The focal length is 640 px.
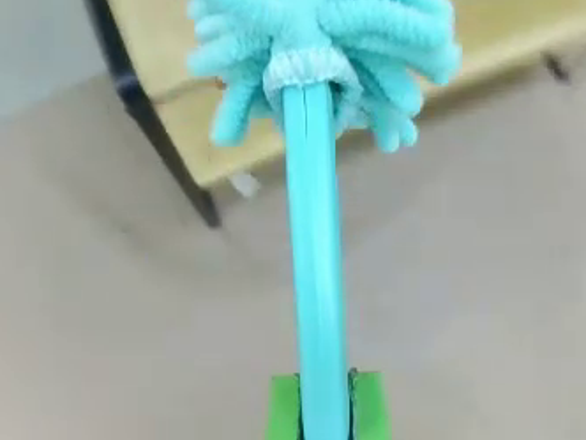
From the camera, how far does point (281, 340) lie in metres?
0.595

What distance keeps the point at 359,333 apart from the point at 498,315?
139 mm

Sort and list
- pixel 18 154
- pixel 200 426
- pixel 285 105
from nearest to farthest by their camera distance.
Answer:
pixel 285 105, pixel 200 426, pixel 18 154

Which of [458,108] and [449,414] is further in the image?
[458,108]

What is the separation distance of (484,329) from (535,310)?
0.189 feet

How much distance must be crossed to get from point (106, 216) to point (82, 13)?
1171 millimetres

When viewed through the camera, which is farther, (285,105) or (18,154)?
(18,154)

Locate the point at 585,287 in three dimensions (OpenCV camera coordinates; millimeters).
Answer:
(298, 68, 607)

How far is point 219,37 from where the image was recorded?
0.122 meters

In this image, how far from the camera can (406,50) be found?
12.2cm

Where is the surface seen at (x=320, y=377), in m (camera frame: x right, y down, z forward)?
(0.005, 0.030, 0.118)

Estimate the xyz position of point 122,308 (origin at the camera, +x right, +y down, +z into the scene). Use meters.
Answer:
(-0.164, 0.085, 0.598)

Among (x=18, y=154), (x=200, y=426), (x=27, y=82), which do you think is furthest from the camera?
(x=27, y=82)

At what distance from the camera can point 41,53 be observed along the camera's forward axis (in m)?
1.565

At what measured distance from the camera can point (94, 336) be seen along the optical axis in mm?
593

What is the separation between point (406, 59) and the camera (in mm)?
124

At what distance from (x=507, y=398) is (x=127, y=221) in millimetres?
410

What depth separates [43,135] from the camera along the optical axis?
631mm

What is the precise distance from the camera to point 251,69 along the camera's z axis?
125 millimetres

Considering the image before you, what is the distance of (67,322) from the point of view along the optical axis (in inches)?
23.41

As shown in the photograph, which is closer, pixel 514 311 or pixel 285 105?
pixel 285 105

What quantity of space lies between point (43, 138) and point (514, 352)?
0.524 metres

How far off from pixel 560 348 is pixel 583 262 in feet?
0.301
